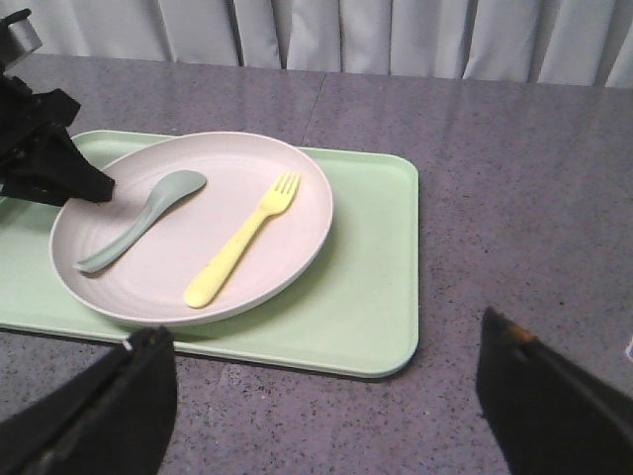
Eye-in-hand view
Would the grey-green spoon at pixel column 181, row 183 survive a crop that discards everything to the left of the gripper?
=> no
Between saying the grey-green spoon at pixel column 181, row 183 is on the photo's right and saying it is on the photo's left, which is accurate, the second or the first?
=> the second
